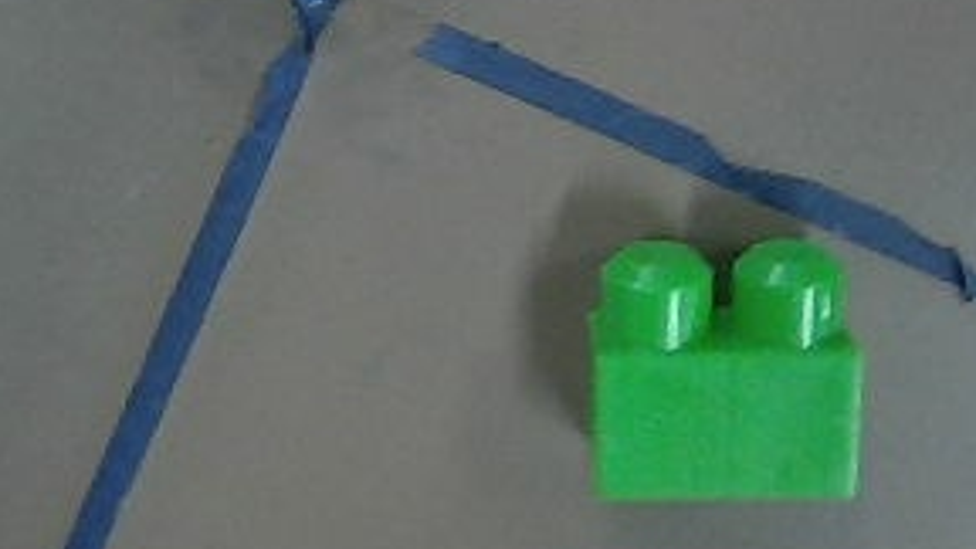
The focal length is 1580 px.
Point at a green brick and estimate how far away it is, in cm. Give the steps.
Position in the image: (730, 401)
Endpoints: (594, 371), (862, 371)
Apparent size = 862 − 594 = 268 px
Actual size ≈ 6.3 cm
Distance from the camera = focal length × actual size / apparent size = 1580 × 6.3 / 268 = 37.1 cm
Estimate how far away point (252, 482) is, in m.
0.421
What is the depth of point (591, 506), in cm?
41.9
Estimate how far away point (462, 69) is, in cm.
38.8
